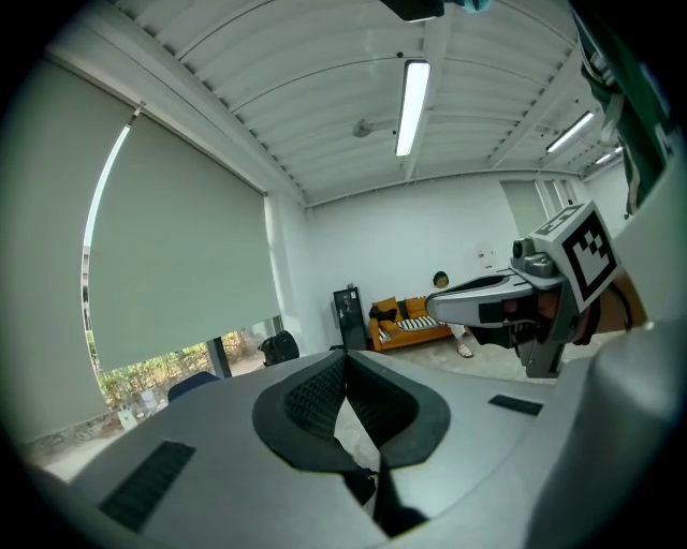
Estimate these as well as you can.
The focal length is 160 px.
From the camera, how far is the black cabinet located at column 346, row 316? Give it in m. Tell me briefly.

The black cabinet located at column 346, row 316 has a depth from the camera of 2.76m.

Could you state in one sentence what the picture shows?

The picture shows a wide-angle view over a gripper in the foreground, with a second device carrying a black-and-white marker on the right and a furnished white room beyond.

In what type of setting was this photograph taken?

An indoor room with white walls

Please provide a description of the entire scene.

A fisheye view shows a bright room with white walls, a white ceiling with lit tube lights, and large windows mostly covered by pale blinds. A gripper with dark, textured fingers occupies the foreground, and another gripper-like device bearing a black-and-white square marker appears on the right. An orange sofa with cushions and a dark cabinet stand against the far wall.

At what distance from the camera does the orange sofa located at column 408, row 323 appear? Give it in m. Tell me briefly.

The camera sees the orange sofa located at column 408, row 323 at a depth of 2.49m.

